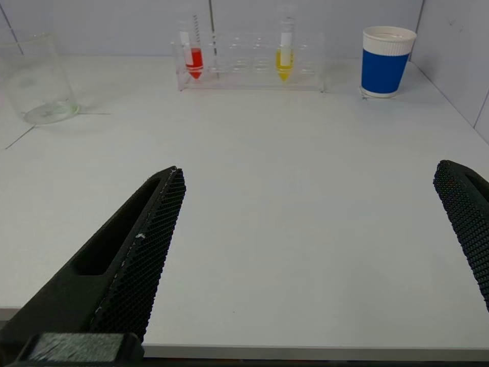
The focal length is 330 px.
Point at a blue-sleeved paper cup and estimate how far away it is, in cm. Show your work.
Position in the image: (386, 40)
Edge pixels: (386, 97), (390, 26)
Size in the image = √((390 − 386)² + (97 − 26)²) = 71 px
Actual size ≈ 10.8 cm
Depth = focal length × actual size ÷ size in the image = 330 × 10.8 ÷ 71 = 50.2 cm
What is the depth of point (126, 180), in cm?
34.8
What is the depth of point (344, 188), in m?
0.342
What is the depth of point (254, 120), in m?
0.454
